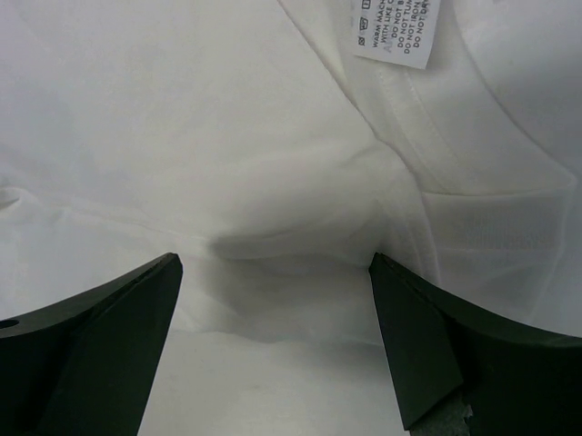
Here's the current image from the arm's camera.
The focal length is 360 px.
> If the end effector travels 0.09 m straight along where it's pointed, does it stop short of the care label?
no
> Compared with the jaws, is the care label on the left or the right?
right
